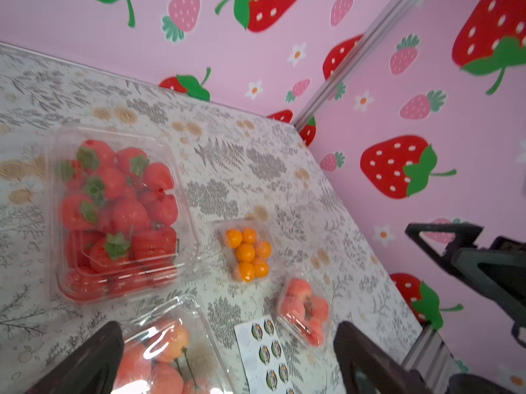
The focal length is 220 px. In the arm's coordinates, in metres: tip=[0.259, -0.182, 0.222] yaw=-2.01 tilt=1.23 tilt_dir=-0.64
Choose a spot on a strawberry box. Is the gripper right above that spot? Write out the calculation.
Strawberry box: pixel (303, 307)
Where the gripper would land: (142, 372)
Offset right in the picture ≈ 0.232 m
Offset up in the picture ≈ 0.088 m
Picture right, in the arm's axes = (cos(yaw), sin(yaw)) = (cos(-2.01), sin(-2.01)) = (-0.425, -0.905)
Picture up, in the arm's axes = (-sin(yaw), cos(yaw)) = (0.905, -0.425)
Move = offset right · picture right + offset up · picture up = 0.232 · (-0.425, -0.905) + 0.088 · (0.905, -0.425) = (-0.019, -0.247) m
Goal = tip + move = (0.259, -0.182) + (-0.019, -0.247) = (0.240, -0.429) m
Distance to move = √((-0.019)² + (-0.247)²) = 0.248 m
Lined up (within 0.02 m)? 0.248 ≥ 0.02, so no
